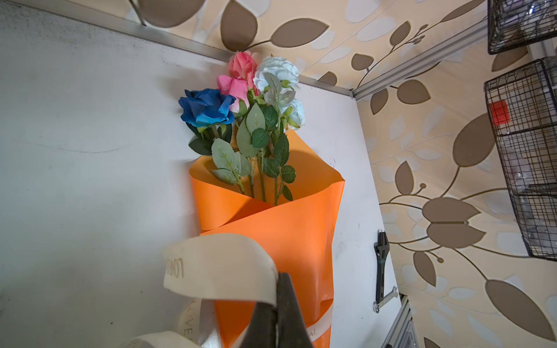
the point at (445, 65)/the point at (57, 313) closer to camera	The point at (57, 313)
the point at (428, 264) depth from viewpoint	65.7 centimetres
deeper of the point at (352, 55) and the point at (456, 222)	The point at (456, 222)
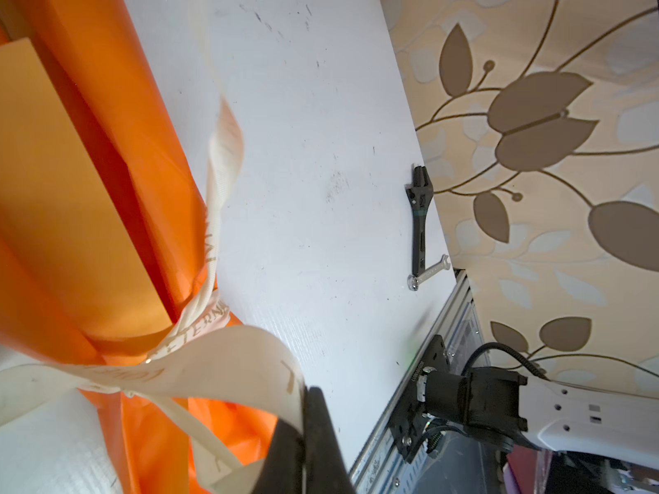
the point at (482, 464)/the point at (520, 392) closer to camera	The point at (520, 392)
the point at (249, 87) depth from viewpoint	27.9 centimetres
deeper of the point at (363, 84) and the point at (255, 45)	The point at (363, 84)
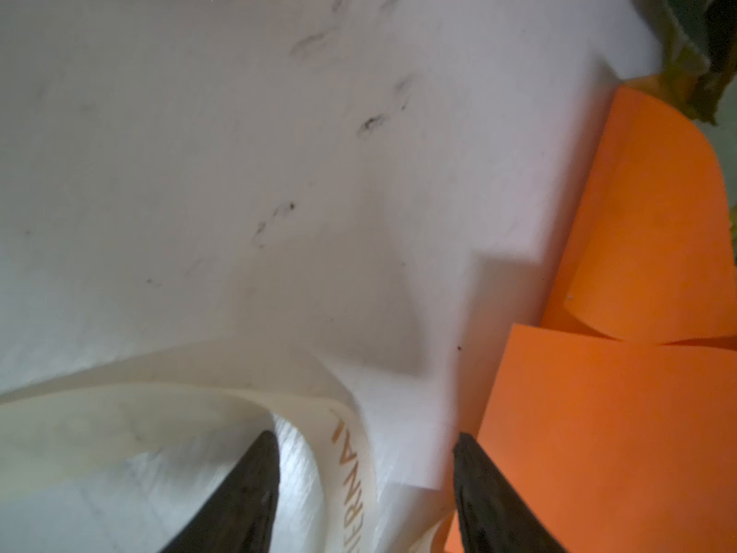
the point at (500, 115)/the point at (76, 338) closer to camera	The point at (76, 338)
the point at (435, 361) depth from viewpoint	11.8 centimetres
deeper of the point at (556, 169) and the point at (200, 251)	The point at (556, 169)
